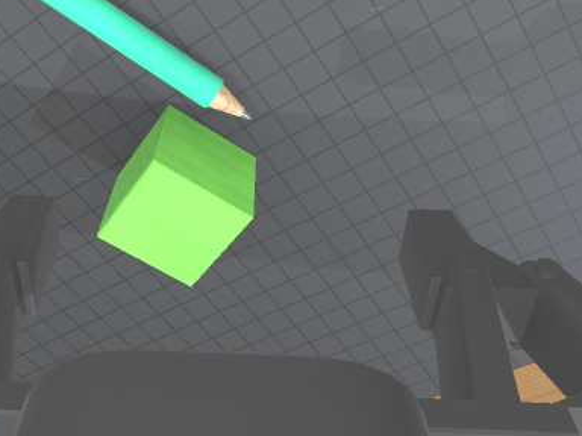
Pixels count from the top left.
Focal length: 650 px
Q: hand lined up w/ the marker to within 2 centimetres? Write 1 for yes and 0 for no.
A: 0
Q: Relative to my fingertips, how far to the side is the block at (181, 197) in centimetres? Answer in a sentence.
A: The side offset from the fingertips to the block at (181, 197) works out to 2.3 centimetres left.
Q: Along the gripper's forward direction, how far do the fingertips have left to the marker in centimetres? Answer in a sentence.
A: Along the gripper's pointing direction, the marker lies ahead of the fingertips by 14.4 centimetres.
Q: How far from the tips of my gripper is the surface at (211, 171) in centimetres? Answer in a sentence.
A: The Euclidean distance from the gripper fingertips to the surface at (211, 171) is 14.0 centimetres.
